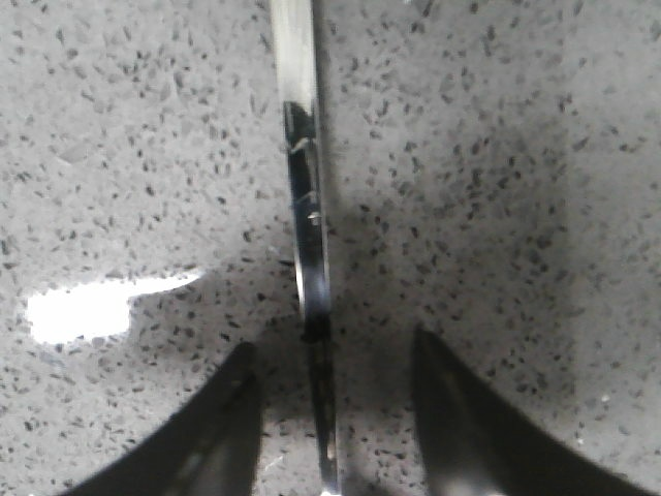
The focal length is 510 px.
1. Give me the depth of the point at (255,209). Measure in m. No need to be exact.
Depth: 0.12 m.
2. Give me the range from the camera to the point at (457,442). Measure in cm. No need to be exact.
The depth is 8 cm.
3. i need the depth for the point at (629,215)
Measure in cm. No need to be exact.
12 cm.
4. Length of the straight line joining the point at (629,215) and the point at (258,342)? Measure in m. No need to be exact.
I get 0.09 m.
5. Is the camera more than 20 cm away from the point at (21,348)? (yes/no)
no
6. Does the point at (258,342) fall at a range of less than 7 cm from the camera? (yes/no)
no
